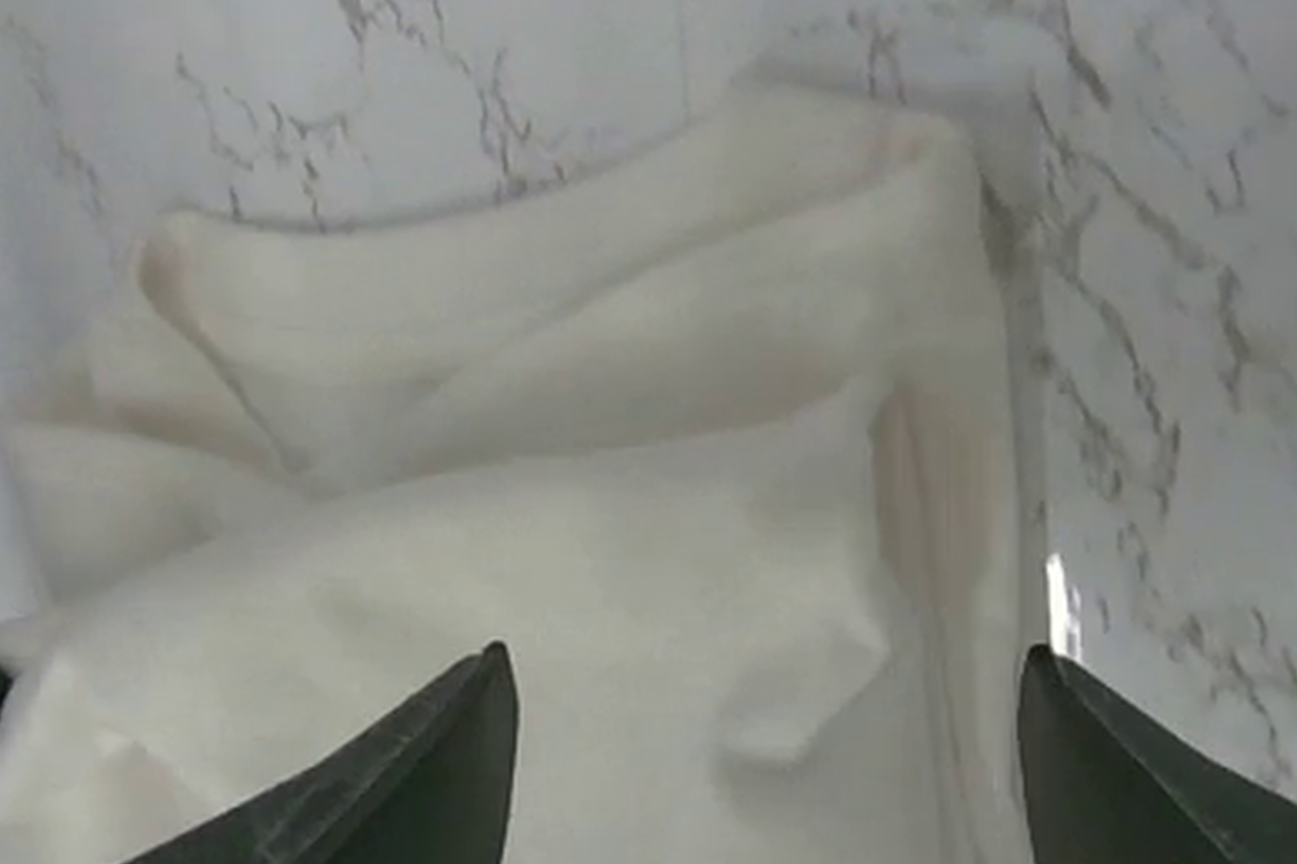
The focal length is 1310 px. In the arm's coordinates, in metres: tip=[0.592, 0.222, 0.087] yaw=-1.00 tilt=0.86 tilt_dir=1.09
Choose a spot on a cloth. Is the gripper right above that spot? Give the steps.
Cloth: at (715, 635)
Where the gripper would land: (980, 579)
Offset right in the image ≈ -0.035 m
Offset up in the image ≈ -0.008 m
Image right, in the arm's axes = (cos(yaw), sin(yaw)) = (cos(-1.00), sin(-1.00)) = (0.540, -0.841)
Image up, in the arm's axes = (-sin(yaw), cos(yaw)) = (0.841, 0.540)
Move = offset right × image right + offset up × image up = -0.035 × (0.540, -0.841) + (-0.008) × (0.841, 0.540) = (-0.026, 0.025) m
Goal = tip + move = (0.592, 0.222) + (-0.026, 0.025) = (0.566, 0.247) m
Length of the move = √((-0.026)² + 0.025²) = 0.036 m
Lined up (within 0.02 m)? 0.036 ≥ 0.02, so no
